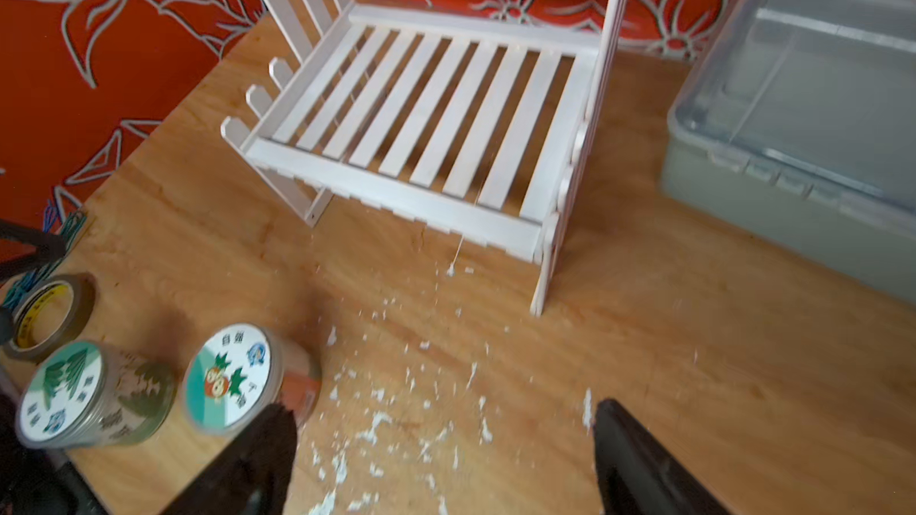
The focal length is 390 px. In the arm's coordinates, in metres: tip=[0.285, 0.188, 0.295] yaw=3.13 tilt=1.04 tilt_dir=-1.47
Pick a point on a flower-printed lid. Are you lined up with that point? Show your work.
Flower-printed lid: pixel (229, 370)
Going straight down, the gripper lands at: (505, 454)
Offset right in the picture ≈ -0.218 m
Offset up in the picture ≈ 0.052 m
Picture right, in the arm's axes = (cos(yaw), sin(yaw)) = (cos(3.13), sin(3.13)) = (-1.000, 0.012)
Picture up, in the arm's axes = (-sin(yaw), cos(yaw)) = (-0.012, -1.000)
Move = offset right * picture right + offset up * picture up = -0.218 * (-1.000, 0.012) + 0.052 * (-0.012, -1.000) = (0.217, -0.055) m
Goal = tip + move = (0.285, 0.188) + (0.217, -0.055) = (0.502, 0.133) m
Distance to move = sqrt(0.217^2 + (-0.055)^2) = 0.224 m
Lined up (within 0.02 m)? 0.224 >= 0.02, so no
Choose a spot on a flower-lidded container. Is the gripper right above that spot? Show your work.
Flower-lidded container: pixel (99, 396)
Going straight down, the gripper lands at: (505, 454)
Offset right in the picture ≈ -0.346 m
Offset up in the picture ≈ 0.036 m
Picture right, in the arm's axes = (cos(yaw), sin(yaw)) = (cos(3.13), sin(3.13)) = (-1.000, 0.012)
Picture up, in the arm's axes = (-sin(yaw), cos(yaw)) = (-0.012, -1.000)
Move = offset right * picture right + offset up * picture up = -0.346 * (-1.000, 0.012) + 0.036 * (-0.012, -1.000) = (0.346, -0.040) m
Goal = tip + move = (0.285, 0.188) + (0.346, -0.040) = (0.631, 0.148) m
Distance to move = sqrt(0.346^2 + (-0.040)^2) = 0.348 m
Lined up (within 0.02 m)? 0.348 >= 0.02, so no
